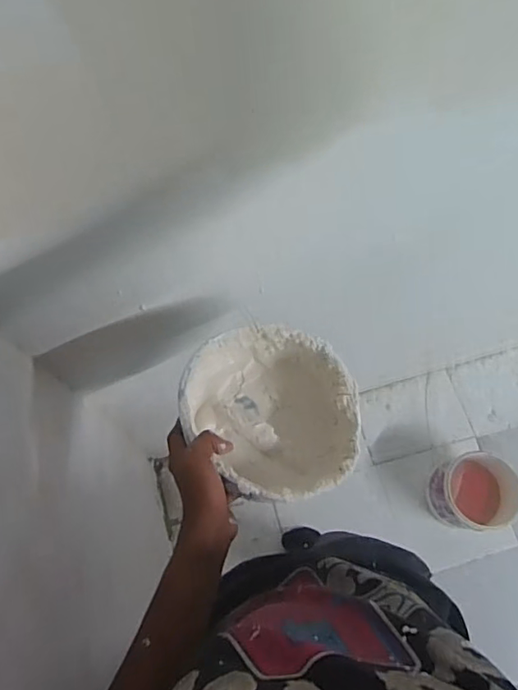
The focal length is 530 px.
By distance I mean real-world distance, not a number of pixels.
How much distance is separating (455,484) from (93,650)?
3.283ft

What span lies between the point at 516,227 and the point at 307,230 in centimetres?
62.7

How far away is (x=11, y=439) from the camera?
1.785 feet

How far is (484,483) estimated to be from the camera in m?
1.274

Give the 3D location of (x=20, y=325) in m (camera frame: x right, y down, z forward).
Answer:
(-0.258, -0.021, 0.572)

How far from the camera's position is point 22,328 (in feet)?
1.898

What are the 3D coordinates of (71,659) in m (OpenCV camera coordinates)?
(-0.170, 0.285, 0.479)

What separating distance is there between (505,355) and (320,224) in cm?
64.2

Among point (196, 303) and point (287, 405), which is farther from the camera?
point (196, 303)

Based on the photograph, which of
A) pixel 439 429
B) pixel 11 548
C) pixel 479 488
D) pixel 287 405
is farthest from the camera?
pixel 439 429

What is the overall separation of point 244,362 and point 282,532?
851 mm

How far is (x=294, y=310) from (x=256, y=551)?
0.631m

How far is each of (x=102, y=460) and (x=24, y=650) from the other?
446mm

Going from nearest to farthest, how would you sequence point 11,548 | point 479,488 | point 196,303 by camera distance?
point 11,548 < point 196,303 < point 479,488

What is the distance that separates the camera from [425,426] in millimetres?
1451

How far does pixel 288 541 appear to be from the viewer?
1327 millimetres

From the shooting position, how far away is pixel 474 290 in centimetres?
150.7

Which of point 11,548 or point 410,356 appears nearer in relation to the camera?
point 11,548

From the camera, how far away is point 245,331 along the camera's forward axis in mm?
585

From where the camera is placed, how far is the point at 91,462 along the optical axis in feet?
2.629

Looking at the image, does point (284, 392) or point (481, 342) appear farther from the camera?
point (481, 342)

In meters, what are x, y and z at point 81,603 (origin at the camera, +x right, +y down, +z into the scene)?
(-0.189, 0.274, 0.561)

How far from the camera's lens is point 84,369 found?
2.540 feet
